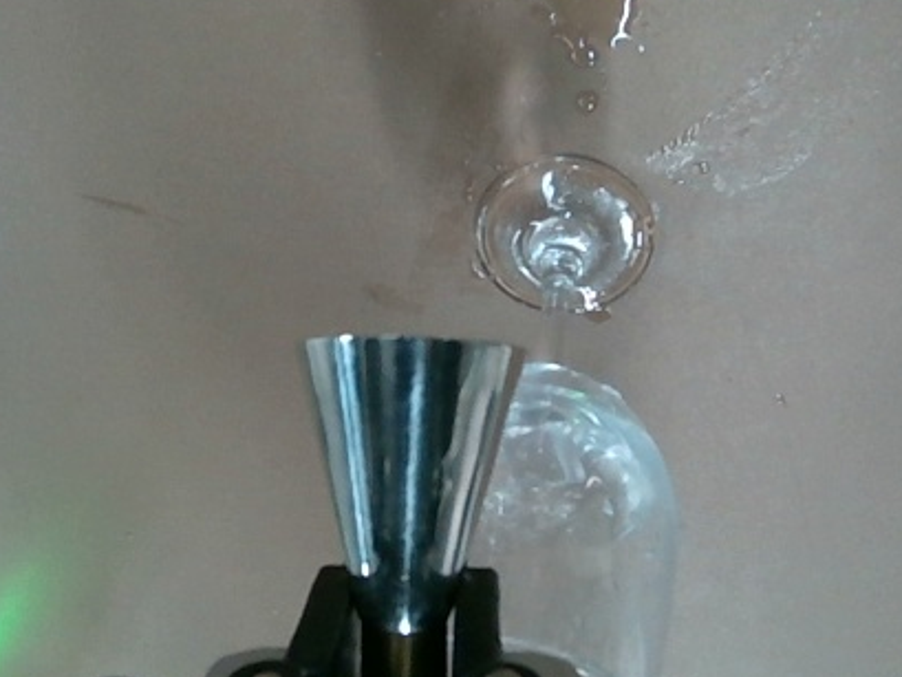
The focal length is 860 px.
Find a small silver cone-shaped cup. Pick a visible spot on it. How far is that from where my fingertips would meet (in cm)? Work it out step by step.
Where the fingertips would meet: at (405, 652), depth ≈ 16.4 cm
Small silver cone-shaped cup: at (411, 406), depth ≈ 13.3 cm
Ahead = object depth - fingertip depth = 13.3 - 16.4 = -3.1 cm
Right of the fingertips ≈ 0.3 cm
Down from the fingertips ≈ -5.0 cm
Distance = √(ahead² + right² + down²) = √((-3.1)² + 0.3² + (-5.0)²) = 5.9 cm
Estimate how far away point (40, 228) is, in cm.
37.3
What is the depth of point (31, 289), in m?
0.397
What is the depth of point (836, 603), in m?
0.443
